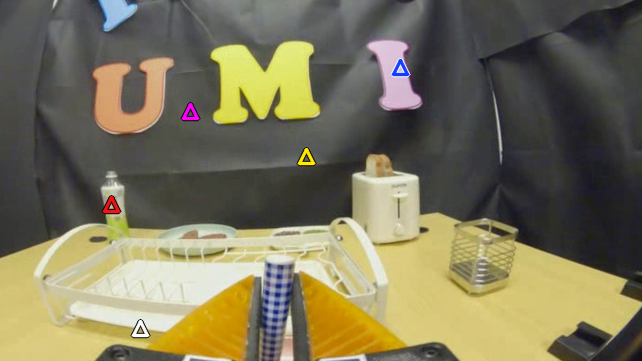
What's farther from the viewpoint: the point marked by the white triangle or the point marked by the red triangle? That's the point marked by the red triangle.
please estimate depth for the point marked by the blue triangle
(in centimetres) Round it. About 95 centimeters.
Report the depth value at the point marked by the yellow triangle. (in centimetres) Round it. 92 centimeters, roughly.
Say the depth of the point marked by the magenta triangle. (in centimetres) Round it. Looks like 84 centimeters.
